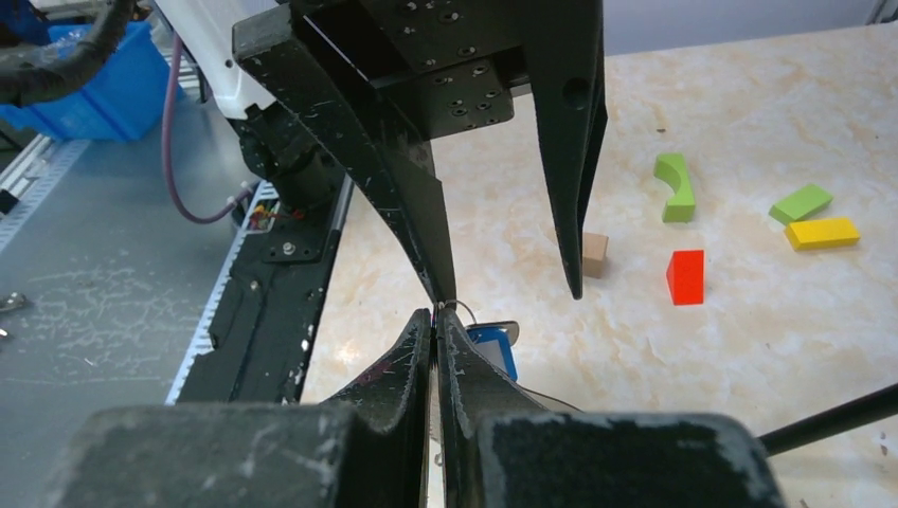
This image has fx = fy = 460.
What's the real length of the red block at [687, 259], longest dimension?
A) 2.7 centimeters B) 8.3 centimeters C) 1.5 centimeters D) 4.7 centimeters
D)
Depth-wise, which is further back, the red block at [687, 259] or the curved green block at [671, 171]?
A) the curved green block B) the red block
A)
